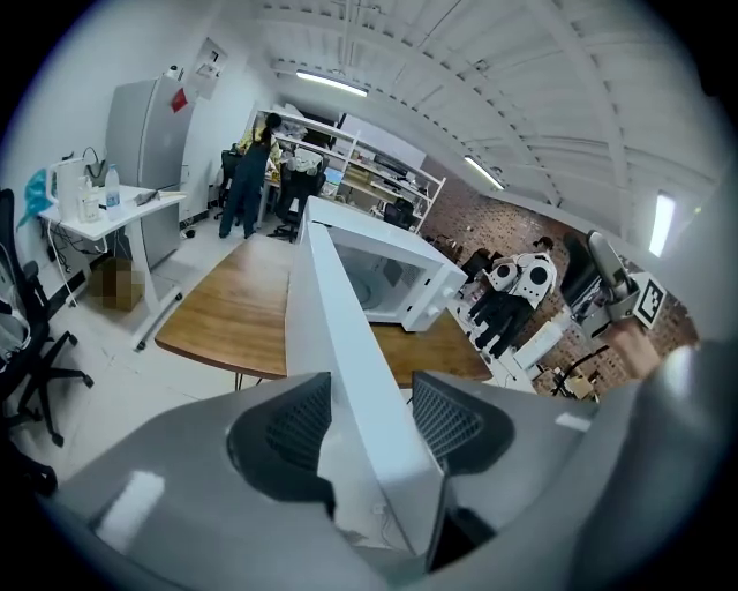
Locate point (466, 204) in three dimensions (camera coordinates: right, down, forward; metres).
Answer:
(2.463, -2.205, 3.825)

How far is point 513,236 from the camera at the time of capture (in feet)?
9.350

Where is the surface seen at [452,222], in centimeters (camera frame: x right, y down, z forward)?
(219.3, -183.2, 416.1)

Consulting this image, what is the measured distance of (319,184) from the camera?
1.586 m

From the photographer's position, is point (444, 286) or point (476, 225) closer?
point (444, 286)

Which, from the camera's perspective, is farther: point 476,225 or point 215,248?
point 476,225

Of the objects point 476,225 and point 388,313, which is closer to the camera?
point 388,313

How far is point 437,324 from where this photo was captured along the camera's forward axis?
0.635 metres

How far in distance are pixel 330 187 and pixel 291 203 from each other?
2.678 feet

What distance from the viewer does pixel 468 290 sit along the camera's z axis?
3.195 m

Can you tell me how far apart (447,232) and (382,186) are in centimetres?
234.3

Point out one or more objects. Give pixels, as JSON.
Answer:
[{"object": "door", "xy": [347, 336]}]

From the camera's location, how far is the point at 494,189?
3.191 metres

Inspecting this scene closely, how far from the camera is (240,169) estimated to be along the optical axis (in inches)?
54.44

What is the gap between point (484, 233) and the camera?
3.405 meters

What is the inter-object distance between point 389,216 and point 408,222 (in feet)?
0.943

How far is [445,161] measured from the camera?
9.643 feet

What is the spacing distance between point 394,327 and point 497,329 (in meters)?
1.992
